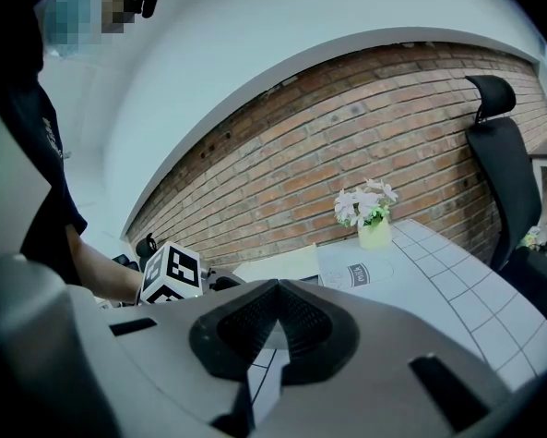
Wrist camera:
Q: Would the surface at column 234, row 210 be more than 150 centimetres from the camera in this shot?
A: No
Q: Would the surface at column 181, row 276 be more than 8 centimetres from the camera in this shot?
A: Yes
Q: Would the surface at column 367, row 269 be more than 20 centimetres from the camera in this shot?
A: Yes
